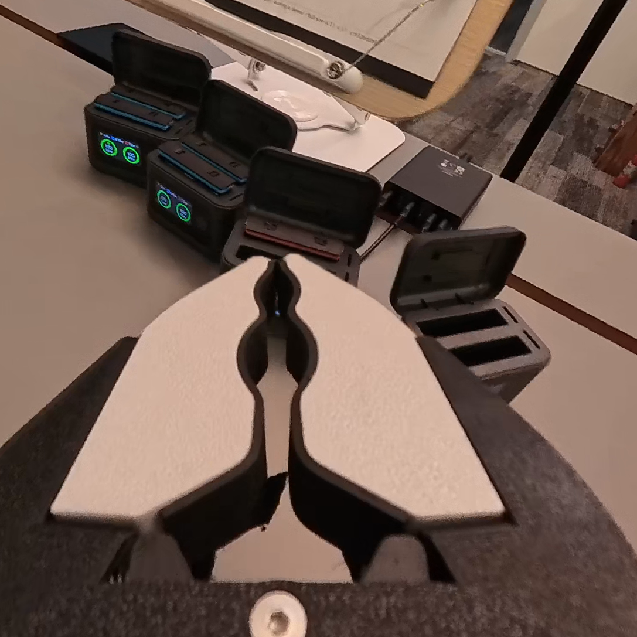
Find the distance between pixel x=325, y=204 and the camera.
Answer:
0.276 m.
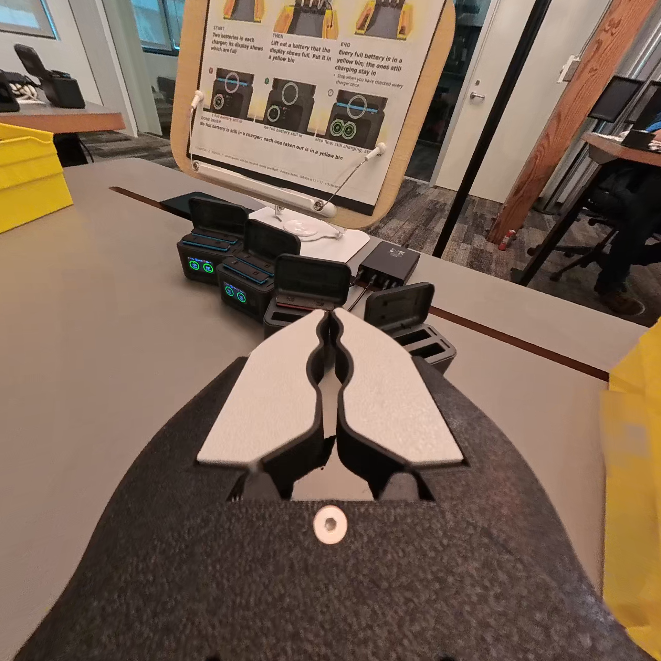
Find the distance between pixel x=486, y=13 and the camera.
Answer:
2.492 m.
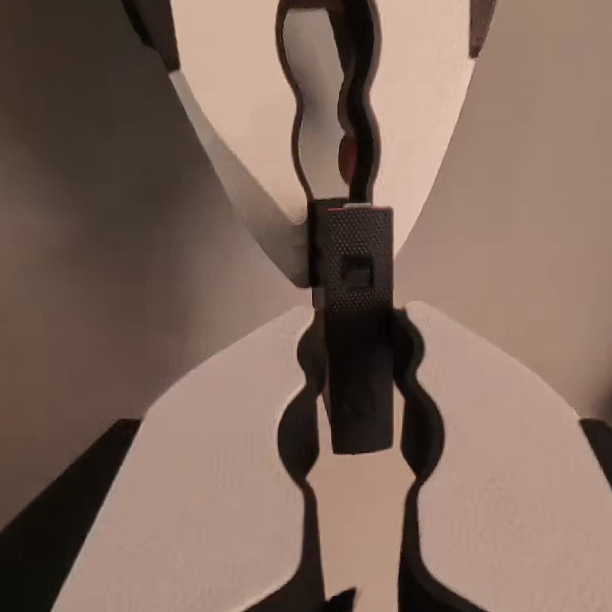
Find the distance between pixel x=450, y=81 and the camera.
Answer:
0.145 m.
